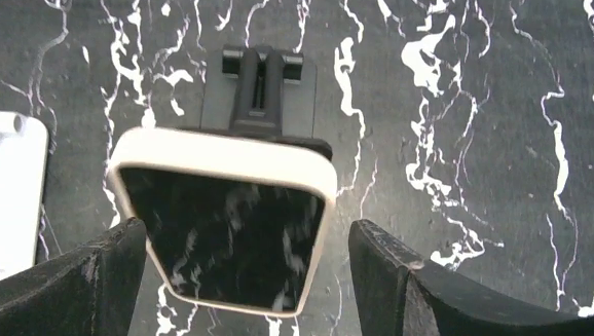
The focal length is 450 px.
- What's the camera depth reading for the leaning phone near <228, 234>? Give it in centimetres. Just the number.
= 14.8
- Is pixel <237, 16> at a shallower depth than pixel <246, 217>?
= No.
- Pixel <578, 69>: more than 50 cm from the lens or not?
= No.
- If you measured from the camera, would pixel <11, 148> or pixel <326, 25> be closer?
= pixel <11, 148>
